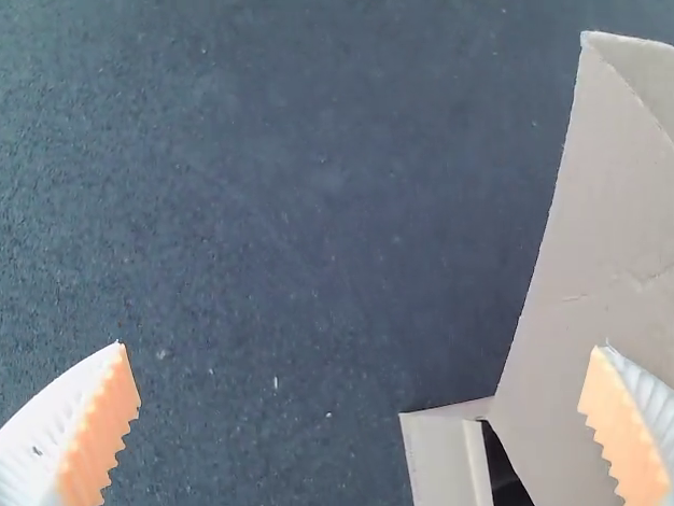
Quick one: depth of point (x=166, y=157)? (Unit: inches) 11 inches
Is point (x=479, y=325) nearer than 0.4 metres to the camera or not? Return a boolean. true
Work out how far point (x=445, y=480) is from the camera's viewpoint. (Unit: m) 0.21 metres
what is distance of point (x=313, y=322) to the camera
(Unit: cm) 27 centimetres
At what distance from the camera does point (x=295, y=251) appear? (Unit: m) 0.27 metres
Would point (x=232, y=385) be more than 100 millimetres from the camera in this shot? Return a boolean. true
